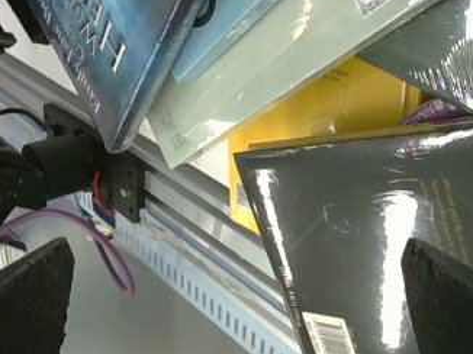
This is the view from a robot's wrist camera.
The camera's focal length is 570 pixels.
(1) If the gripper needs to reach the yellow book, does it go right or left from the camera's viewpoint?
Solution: right
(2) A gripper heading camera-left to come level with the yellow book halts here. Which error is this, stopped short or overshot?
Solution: overshot
